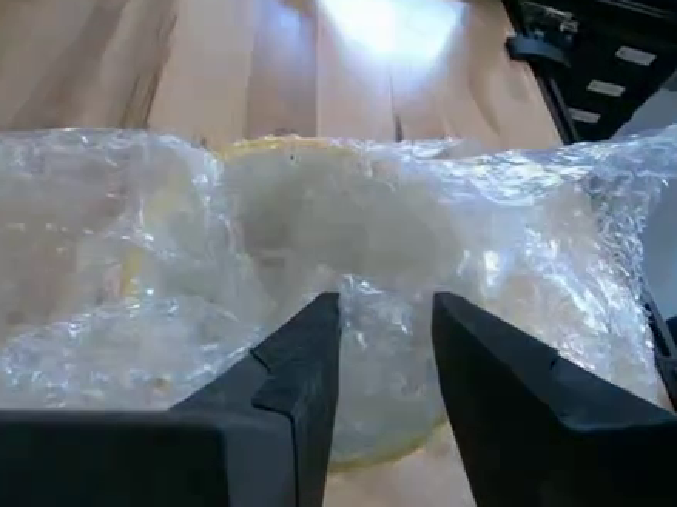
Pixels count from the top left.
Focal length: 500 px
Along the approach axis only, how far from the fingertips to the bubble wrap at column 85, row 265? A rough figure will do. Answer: roughly 9 centimeters
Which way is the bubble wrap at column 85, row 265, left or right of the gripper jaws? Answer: left
